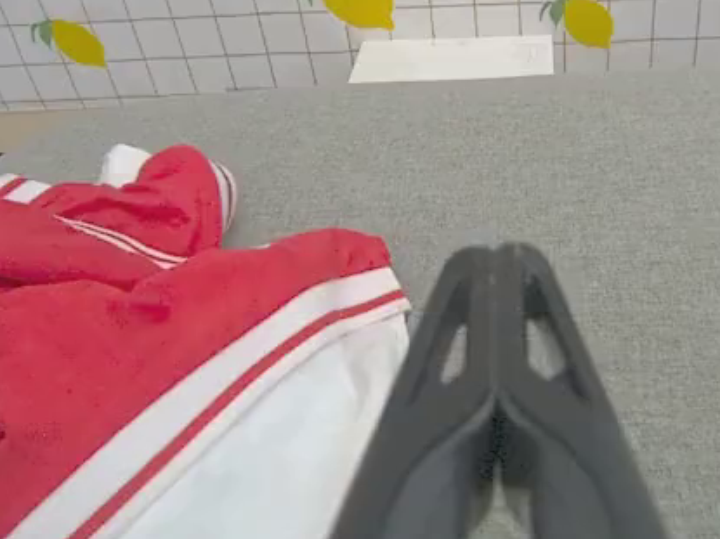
Question: Find the garment and give the pixel. It may not be in the frame, in which case answer not visible.
Answer: <49, 451>

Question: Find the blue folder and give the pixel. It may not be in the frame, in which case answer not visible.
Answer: not visible

